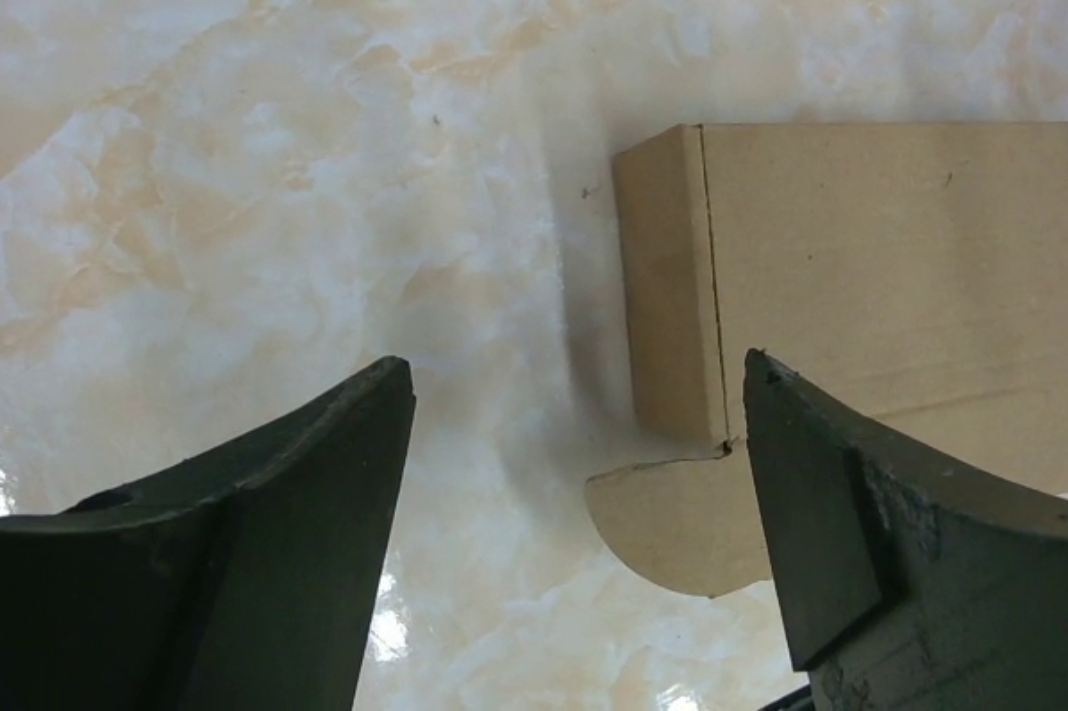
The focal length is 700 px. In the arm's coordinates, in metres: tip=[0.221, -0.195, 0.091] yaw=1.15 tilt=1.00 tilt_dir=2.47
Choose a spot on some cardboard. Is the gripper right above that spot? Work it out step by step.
Cardboard: at (936, 268)
Spot straight below the gripper: (487, 361)
Offset right in the image ≈ 0.132 m
Offset up in the image ≈ 0.030 m
Image right, in the arm's axes = (cos(yaw), sin(yaw)) = (cos(1.15), sin(1.15)) = (0.408, 0.913)
Image up, in the arm's axes = (-sin(yaw), cos(yaw)) = (-0.913, 0.408)
Move = offset right × image right + offset up × image up = 0.132 × (0.408, 0.913) + 0.030 × (-0.913, 0.408) = (0.026, 0.133) m
Target = tip + move = (0.221, -0.195) + (0.026, 0.133) = (0.247, -0.062) m
Distance to move = √(0.026² + 0.133²) = 0.136 m
Lined up (within 0.02 m)? 0.136 ≥ 0.02, so no
